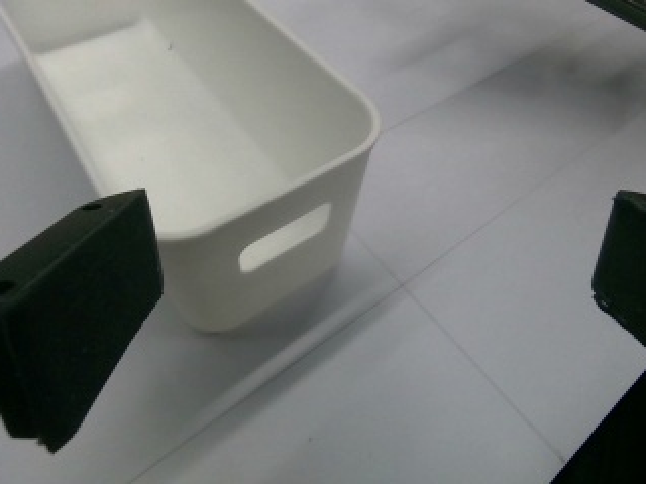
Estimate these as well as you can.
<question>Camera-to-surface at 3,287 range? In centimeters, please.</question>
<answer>around 6.1 cm</answer>
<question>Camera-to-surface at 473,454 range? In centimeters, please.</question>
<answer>around 18.6 cm</answer>
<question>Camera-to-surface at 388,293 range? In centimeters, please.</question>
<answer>around 22.7 cm</answer>
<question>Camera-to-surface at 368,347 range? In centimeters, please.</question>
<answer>around 21.1 cm</answer>
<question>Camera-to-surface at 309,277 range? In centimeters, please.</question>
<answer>around 21.8 cm</answer>
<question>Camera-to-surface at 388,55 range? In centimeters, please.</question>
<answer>around 33.7 cm</answer>
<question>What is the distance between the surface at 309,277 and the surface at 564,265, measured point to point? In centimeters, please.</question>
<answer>around 14.6 cm</answer>
